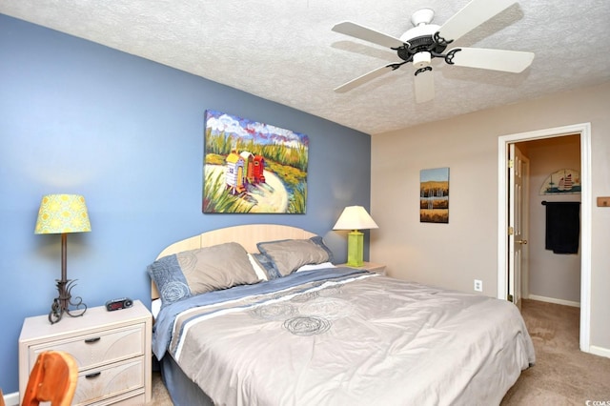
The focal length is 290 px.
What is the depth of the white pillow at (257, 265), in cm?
254.5
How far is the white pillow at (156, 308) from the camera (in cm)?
215.9
